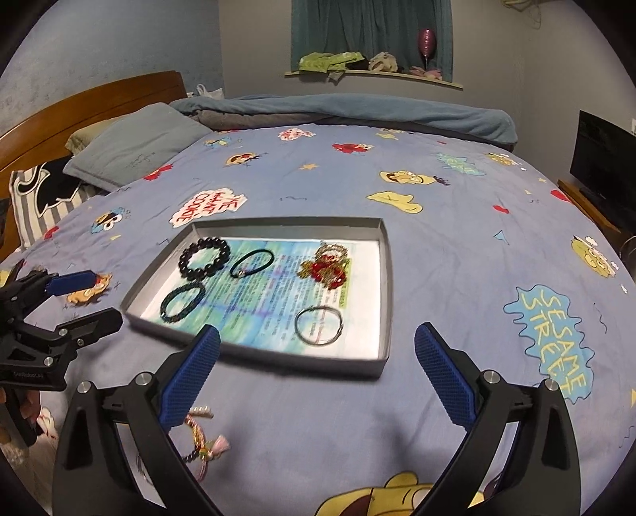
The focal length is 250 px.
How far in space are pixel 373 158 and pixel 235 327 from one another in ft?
1.838

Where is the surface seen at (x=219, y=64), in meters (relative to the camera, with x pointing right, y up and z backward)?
(-0.931, 1.907, -1.669)

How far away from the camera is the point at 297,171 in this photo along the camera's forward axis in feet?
1.835

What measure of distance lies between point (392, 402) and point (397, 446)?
37mm

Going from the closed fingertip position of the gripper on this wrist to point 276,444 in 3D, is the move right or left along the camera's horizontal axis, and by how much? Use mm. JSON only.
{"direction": "left", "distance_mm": 29}

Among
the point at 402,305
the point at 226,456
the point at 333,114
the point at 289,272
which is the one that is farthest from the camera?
the point at 333,114

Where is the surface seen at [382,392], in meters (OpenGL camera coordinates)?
(0.052, -0.103, -0.165)

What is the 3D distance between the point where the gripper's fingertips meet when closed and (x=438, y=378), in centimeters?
6.9

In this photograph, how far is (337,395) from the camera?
0.551 feet

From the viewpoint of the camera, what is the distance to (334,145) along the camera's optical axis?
2.400 ft

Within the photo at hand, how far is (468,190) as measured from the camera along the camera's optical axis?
0.442 metres

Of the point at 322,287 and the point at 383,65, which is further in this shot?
the point at 383,65

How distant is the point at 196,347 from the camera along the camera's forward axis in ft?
0.278

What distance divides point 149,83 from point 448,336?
1.900m

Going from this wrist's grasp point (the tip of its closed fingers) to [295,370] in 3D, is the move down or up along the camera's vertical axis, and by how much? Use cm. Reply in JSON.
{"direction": "down", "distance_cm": 5.5}

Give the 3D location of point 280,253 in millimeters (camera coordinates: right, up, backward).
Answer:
(-45, 10, -321)

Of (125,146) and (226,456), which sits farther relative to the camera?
(125,146)

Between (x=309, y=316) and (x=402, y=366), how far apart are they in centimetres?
10.1

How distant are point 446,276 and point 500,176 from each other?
0.523 m

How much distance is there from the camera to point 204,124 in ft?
3.568

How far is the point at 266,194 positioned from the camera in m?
0.474

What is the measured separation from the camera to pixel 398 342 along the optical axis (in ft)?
0.660

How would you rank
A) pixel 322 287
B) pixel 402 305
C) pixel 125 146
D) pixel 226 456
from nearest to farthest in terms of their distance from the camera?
pixel 226 456 → pixel 402 305 → pixel 322 287 → pixel 125 146

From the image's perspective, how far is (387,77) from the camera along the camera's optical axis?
5.379 feet

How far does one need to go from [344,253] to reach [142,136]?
1046 mm

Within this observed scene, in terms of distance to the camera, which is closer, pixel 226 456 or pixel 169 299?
pixel 226 456

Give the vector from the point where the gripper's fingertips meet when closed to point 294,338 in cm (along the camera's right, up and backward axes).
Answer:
(-2.0, -3.6, -8.9)
